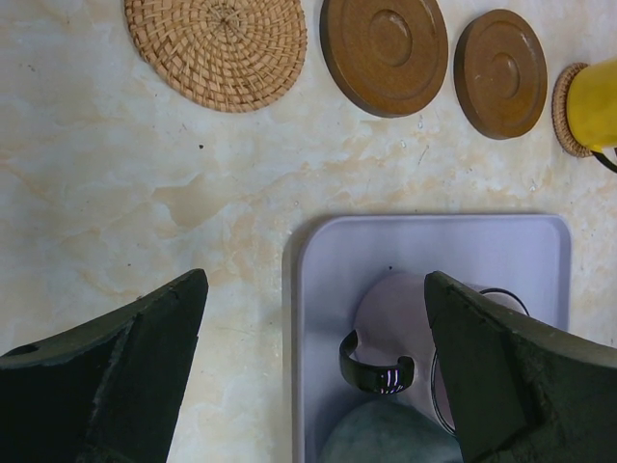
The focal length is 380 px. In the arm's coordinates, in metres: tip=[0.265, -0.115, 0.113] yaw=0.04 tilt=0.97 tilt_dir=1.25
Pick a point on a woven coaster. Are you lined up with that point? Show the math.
Woven coaster: at (229, 53)
Where the gripper would land if it went straight down: (247, 264)
Offset right in the image: about -0.014 m
Offset up in the image: about 0.127 m
Image right, in the arm's axes = (cos(yaw), sin(yaw)) = (cos(0.04), sin(0.04)) = (0.999, 0.040)
Image up, in the arm's axes = (-sin(yaw), cos(yaw)) = (-0.040, 0.999)
Move = offset right * image right + offset up * image up = -0.014 * (0.999, 0.040) + 0.127 * (-0.040, 0.999) = (-0.019, 0.126) m
Target = tip + move = (0.265, -0.115) + (-0.019, 0.126) = (0.246, 0.011) m
Distance to move = sqrt((-0.019)^2 + 0.126^2) = 0.127 m
Lined up (within 0.02 m)? 0.127 >= 0.02, so no
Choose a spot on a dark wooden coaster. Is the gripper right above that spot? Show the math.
Dark wooden coaster: at (384, 47)
Where the gripper would land if it went straight down: (247, 264)
Offset right in the image: about 0.097 m
Offset up in the image: about 0.153 m
Image right, in the arm's axes = (cos(yaw), sin(yaw)) = (cos(0.04), sin(0.04)) = (0.999, 0.040)
Image up, in the arm's axes = (-sin(yaw), cos(yaw)) = (-0.040, 0.999)
Move = offset right * image right + offset up * image up = 0.097 * (0.999, 0.040) + 0.153 * (-0.040, 0.999) = (0.091, 0.157) m
Target = tip + move = (0.265, -0.115) + (0.091, 0.157) = (0.356, 0.042) m
Distance to move = sqrt(0.091^2 + 0.157^2) = 0.181 m
Lined up (within 0.02 m)? 0.181 >= 0.02, so no
